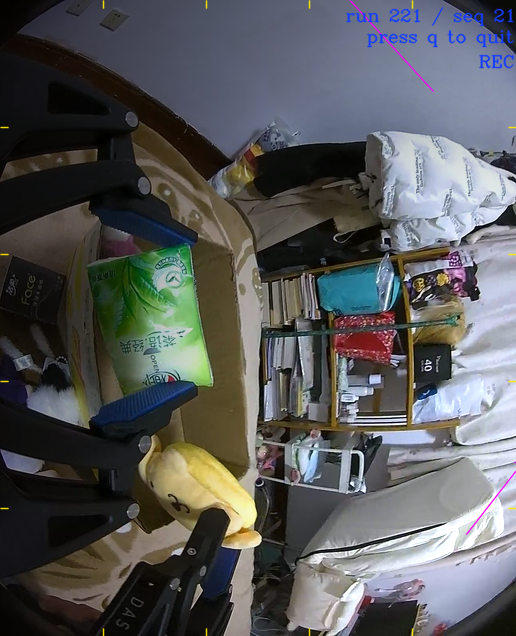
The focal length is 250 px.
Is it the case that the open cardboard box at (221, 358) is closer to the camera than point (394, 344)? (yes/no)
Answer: Yes.
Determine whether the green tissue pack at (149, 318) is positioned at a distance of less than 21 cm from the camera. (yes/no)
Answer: Yes.
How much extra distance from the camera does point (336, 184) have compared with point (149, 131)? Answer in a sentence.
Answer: It's 46.2 cm deeper.
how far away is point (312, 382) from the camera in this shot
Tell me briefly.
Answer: Roughly 105.6 cm.
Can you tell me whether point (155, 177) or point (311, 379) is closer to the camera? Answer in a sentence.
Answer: I'd say point (155, 177).
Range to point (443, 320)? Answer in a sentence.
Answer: The camera is 74.5 cm from point (443, 320).
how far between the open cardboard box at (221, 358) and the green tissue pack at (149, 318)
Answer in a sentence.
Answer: It comes to 15.6 cm.
